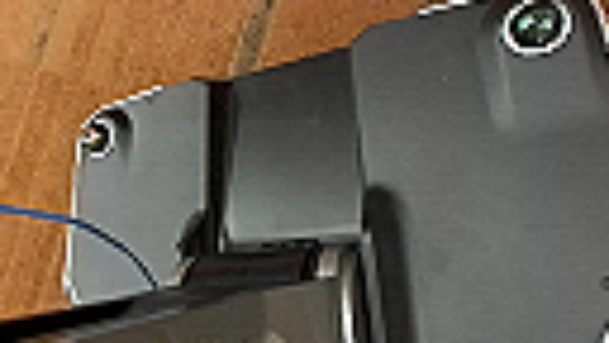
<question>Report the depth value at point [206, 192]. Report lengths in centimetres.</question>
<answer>50.8 cm.</answer>
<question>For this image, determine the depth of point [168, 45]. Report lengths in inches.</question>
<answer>35.3 in.</answer>
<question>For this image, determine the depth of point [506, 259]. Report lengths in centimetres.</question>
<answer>36.7 cm.</answer>
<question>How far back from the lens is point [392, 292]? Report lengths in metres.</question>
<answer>0.385 m.</answer>
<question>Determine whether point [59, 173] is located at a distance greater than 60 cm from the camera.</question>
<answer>Yes.</answer>
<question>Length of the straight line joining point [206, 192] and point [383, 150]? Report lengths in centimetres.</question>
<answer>21.5 cm.</answer>
